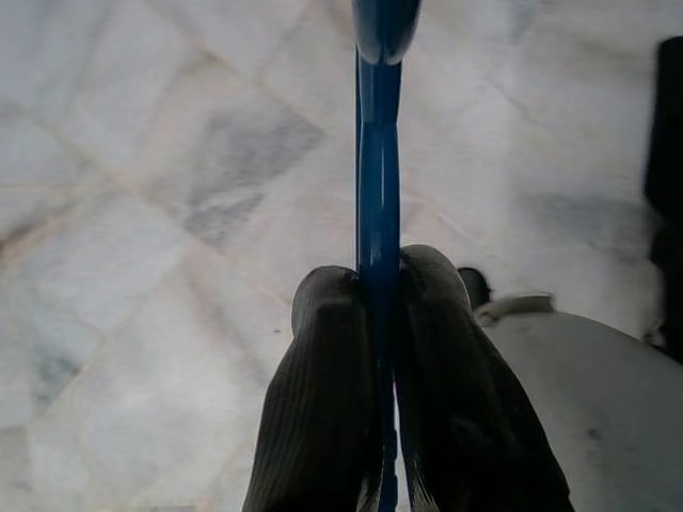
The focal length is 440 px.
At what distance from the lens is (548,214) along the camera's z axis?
615 millimetres

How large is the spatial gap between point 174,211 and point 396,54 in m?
0.681

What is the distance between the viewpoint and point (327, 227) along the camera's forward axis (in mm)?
660

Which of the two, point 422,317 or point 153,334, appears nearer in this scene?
point 422,317

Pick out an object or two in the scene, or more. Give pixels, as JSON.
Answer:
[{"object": "blue hanger", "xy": [377, 160]}]

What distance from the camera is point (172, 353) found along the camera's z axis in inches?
27.43

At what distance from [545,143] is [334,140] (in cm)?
30.3

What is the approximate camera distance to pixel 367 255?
88 millimetres

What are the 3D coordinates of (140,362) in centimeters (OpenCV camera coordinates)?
(-34.0, 17.5, 70.5)

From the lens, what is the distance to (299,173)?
66.2 cm

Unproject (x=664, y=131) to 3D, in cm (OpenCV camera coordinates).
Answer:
(43.1, -16.8, 59.2)

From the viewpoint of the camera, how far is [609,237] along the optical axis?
607mm

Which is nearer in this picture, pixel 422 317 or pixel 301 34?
pixel 422 317

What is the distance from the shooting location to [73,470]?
2.389 feet

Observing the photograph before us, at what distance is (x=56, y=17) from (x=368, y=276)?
1000 mm

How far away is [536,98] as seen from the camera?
0.614 meters

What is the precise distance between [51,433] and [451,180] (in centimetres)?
77.9
